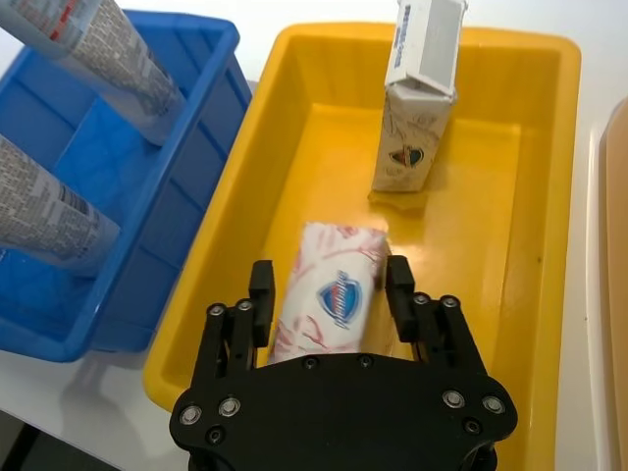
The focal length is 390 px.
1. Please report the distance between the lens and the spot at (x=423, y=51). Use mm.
174mm or so.
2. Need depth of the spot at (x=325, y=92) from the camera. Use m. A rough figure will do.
I'd estimate 0.29m.
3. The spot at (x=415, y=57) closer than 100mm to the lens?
no
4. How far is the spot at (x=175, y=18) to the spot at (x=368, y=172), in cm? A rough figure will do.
Close to 18cm.
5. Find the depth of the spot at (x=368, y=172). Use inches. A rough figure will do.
About 11in.
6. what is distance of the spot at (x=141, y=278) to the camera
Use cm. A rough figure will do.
Its depth is about 24cm.
